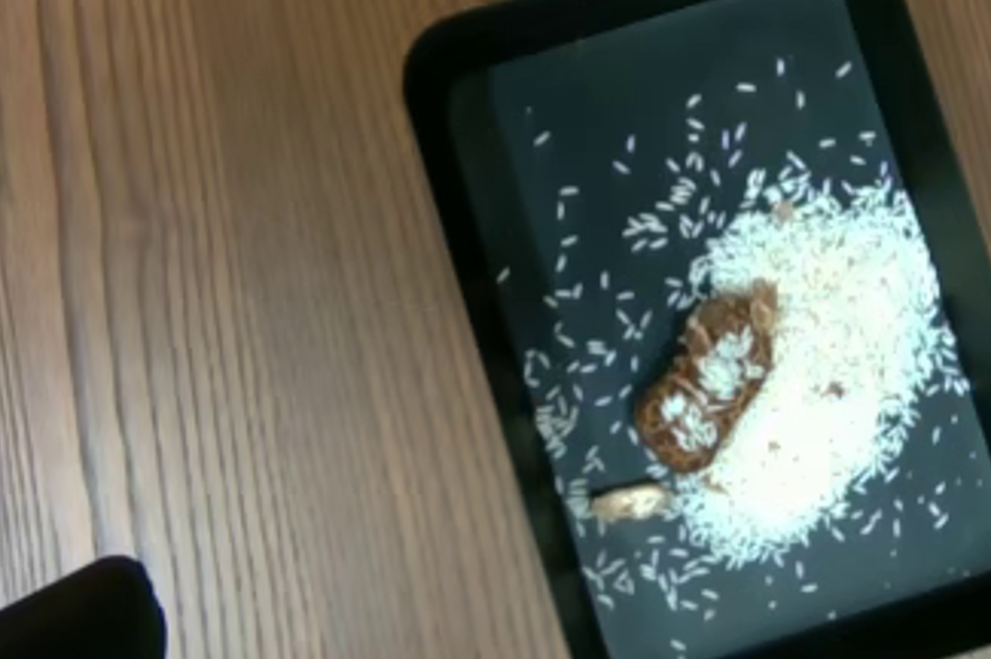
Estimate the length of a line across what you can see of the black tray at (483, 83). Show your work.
Actual size ~ 19.9 cm
Opposite edges: (496, 402), (986, 253)
Apparent size = sqrt((986 - 496)**2 + (402 - 253)**2) = 512 px
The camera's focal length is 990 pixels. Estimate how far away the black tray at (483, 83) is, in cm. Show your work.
Distance from the camera = focal length * actual size / apparent size = 990 * 19.9 / 512 = 38.5 cm
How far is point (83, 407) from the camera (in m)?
0.388
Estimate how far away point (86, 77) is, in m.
0.395
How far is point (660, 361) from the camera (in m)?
0.390
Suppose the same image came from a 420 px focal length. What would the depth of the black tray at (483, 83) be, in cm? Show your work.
Distance from the camera = focal length * actual size / apparent size = 420 * 19.9 / 512 = 16.3 cm
